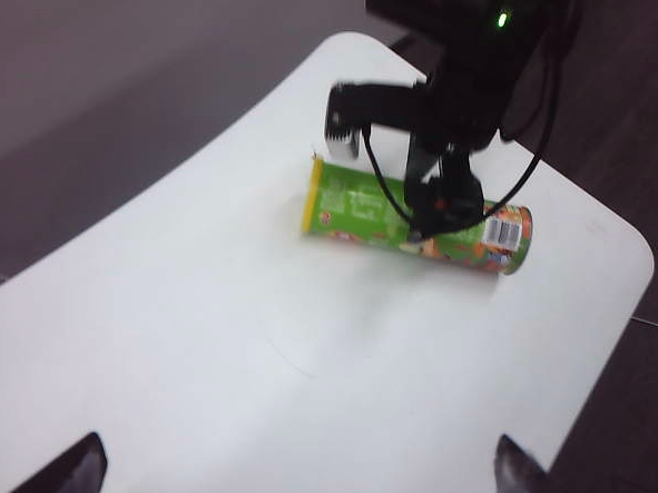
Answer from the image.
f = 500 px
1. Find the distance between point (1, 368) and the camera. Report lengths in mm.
404 mm.
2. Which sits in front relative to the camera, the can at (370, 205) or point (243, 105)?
The can at (370, 205).
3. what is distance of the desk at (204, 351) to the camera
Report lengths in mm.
430 mm.
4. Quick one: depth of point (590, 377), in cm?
46.4 cm.
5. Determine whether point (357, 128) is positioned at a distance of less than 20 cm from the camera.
No.
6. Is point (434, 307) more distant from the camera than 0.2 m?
Yes.
